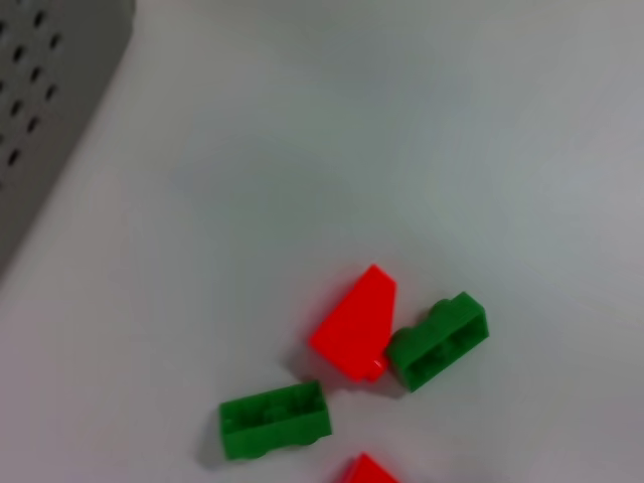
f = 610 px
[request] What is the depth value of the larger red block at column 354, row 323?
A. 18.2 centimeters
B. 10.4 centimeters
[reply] A
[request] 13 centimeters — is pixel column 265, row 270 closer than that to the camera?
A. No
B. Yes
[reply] A
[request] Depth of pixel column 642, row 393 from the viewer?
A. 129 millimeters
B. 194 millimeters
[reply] B
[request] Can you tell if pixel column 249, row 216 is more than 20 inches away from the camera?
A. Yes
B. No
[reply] B
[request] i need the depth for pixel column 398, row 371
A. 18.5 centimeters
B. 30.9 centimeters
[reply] A
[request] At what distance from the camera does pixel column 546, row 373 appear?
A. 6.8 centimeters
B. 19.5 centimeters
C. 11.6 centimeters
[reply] B
